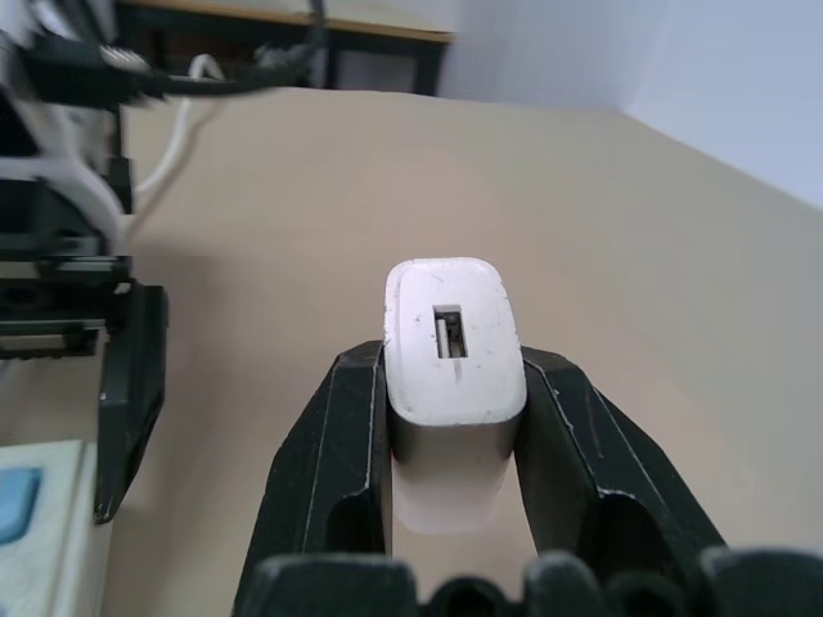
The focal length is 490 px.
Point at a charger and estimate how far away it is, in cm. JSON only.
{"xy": [453, 372], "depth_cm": 7.8}
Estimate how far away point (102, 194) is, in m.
0.156
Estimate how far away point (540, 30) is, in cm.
84.4
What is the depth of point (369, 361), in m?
0.081
